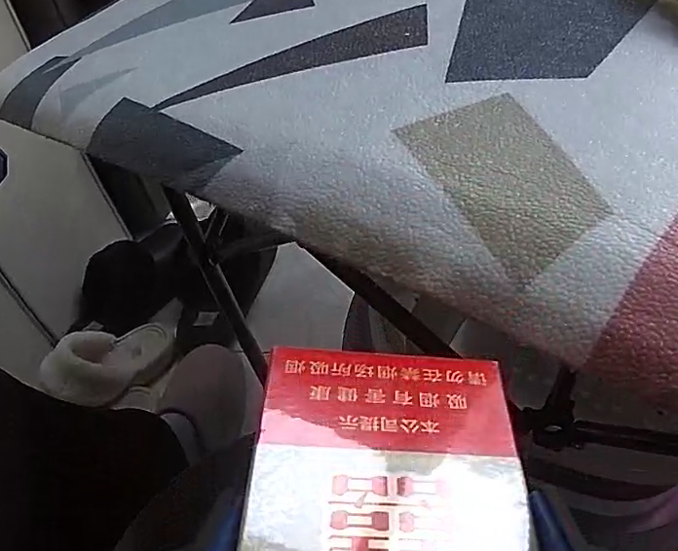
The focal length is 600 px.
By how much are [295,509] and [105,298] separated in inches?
34.16

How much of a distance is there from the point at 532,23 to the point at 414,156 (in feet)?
0.43

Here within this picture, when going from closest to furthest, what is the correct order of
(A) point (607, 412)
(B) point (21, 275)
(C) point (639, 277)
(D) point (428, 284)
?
1. (C) point (639, 277)
2. (D) point (428, 284)
3. (A) point (607, 412)
4. (B) point (21, 275)

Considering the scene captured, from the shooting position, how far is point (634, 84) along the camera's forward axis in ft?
0.70

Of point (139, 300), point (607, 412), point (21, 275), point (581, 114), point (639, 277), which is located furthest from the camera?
point (139, 300)

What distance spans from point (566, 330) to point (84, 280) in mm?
906

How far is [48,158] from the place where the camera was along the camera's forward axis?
848 millimetres

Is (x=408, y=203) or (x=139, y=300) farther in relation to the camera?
(x=139, y=300)

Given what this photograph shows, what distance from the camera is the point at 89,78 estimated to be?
0.35 m

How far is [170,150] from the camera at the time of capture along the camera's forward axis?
0.833ft

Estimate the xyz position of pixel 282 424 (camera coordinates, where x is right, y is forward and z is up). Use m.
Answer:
(-0.012, 0.119, -0.030)

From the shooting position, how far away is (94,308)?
0.91 meters

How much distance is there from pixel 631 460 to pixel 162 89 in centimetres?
37.4

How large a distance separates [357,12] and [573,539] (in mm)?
304

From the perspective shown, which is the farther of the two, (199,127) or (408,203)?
(199,127)

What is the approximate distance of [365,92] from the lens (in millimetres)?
242

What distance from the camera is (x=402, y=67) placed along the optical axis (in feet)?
0.83

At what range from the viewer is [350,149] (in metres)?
0.21

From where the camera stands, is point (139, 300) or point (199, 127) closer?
point (199, 127)

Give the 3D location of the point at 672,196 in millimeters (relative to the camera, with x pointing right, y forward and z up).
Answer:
(101, 162, 27)

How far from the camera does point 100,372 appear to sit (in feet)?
2.48

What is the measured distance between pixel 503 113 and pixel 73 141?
9.08 inches

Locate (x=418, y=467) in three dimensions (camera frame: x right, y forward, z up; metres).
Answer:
(0.015, 0.111, -0.037)
